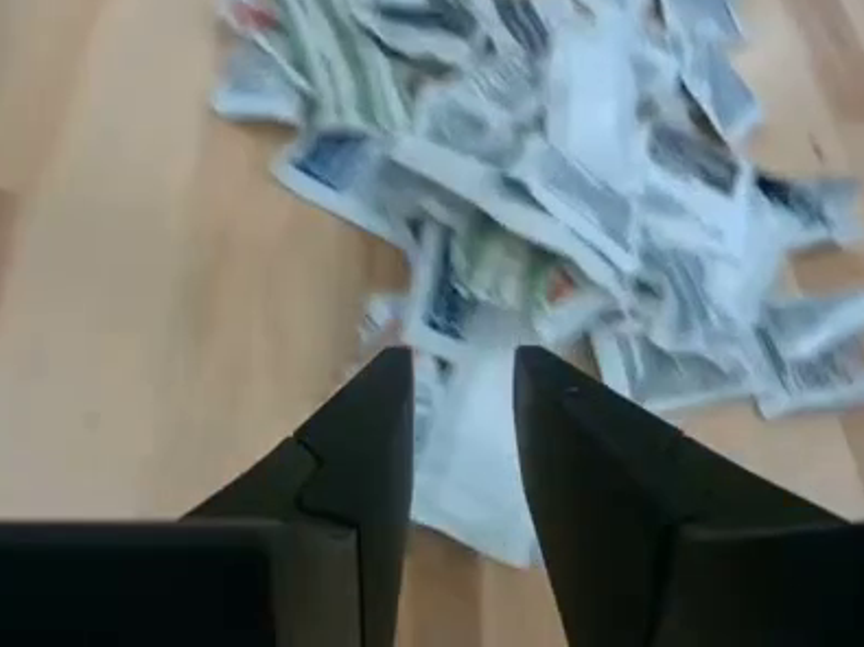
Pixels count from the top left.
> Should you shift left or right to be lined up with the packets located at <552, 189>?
right
